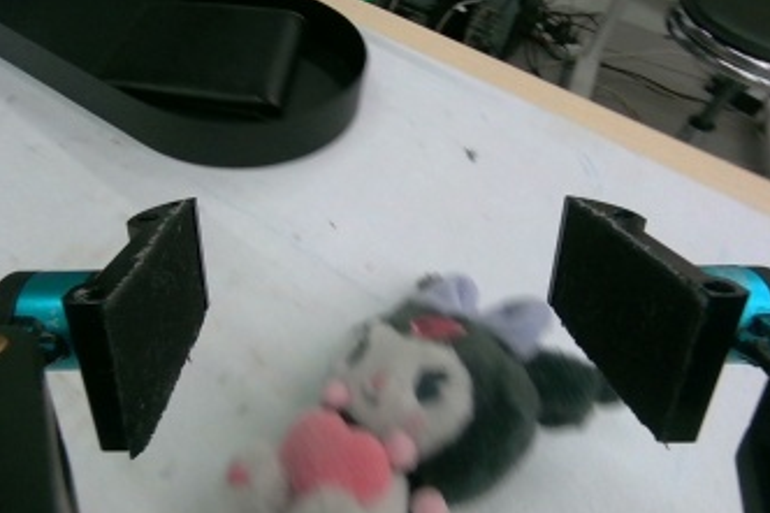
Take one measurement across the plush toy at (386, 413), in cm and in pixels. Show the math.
Real span ≈ 5.3 cm
Opposite edges: (343, 360), (454, 499)
Span in the image = √((454 - 343)² + (499 - 360)²) = 178 px
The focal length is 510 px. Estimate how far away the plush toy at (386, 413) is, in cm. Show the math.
Distance from the camera = focal length · real span / span in the image = 510 · 5.3 / 178 = 15.2 cm
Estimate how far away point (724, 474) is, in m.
0.19
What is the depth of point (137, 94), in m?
0.29
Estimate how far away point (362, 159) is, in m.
0.29
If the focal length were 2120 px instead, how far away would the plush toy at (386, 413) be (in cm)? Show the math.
Distance from the camera = focal length · real span / span in the image = 2120 · 5.3 / 178 = 63.1 cm
